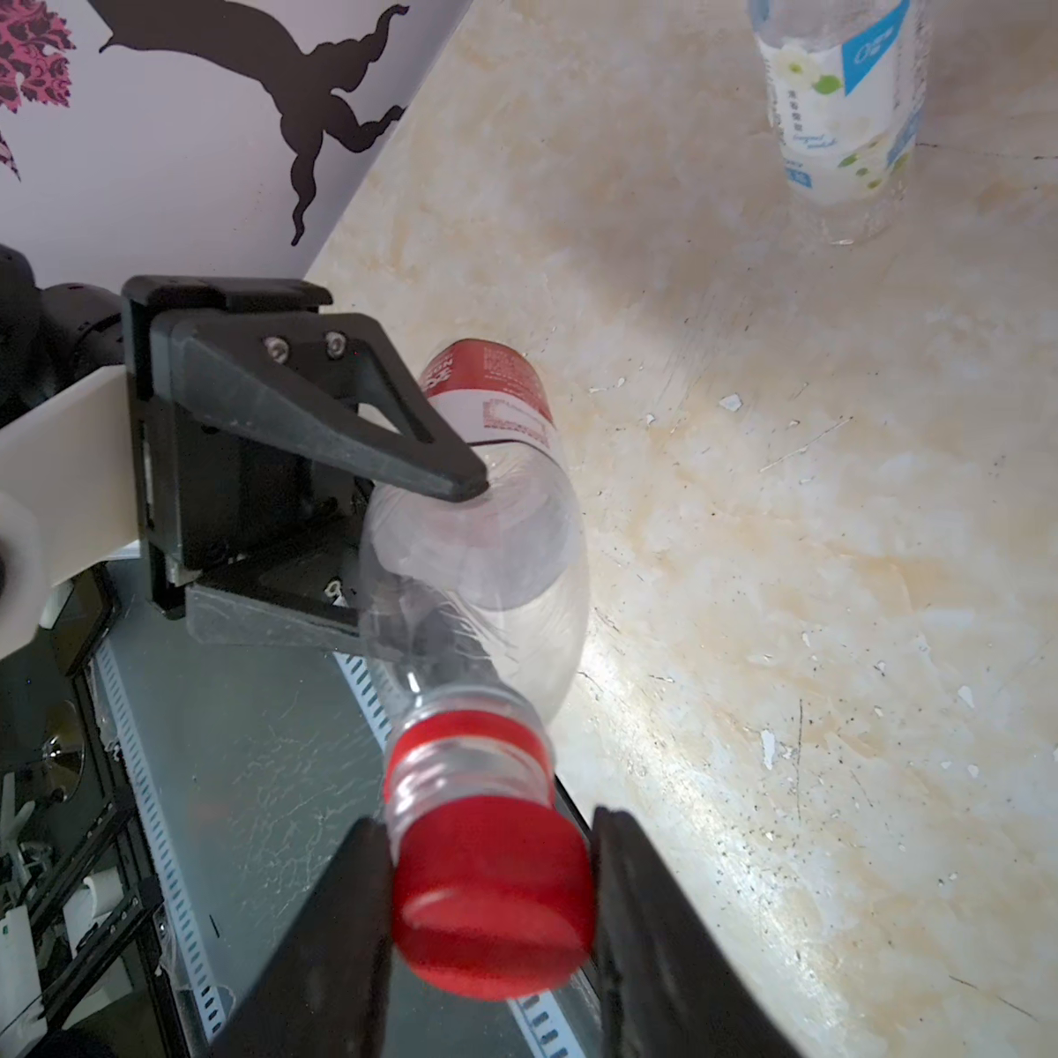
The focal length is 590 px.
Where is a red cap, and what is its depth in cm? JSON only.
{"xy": [490, 875], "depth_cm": 8.0}
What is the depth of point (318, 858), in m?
0.55
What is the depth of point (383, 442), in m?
0.15
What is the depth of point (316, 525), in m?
0.22
